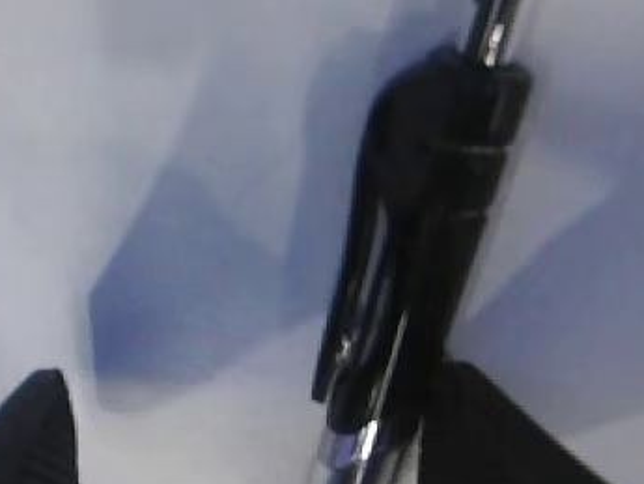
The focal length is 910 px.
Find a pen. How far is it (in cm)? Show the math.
Position in the image: (415, 290)
Opposite edges: (330, 311), (443, 348)
Apparent size = √((443 - 330)² + (348 - 311)²) = 119 px
Physical size ≈ 1.4 cm
Distance = focal length · physical size / apparent size = 910 · 1.4 / 119 = 10.7 cm
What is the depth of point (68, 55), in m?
0.11
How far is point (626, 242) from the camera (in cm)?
10.9
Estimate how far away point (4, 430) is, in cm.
9.7
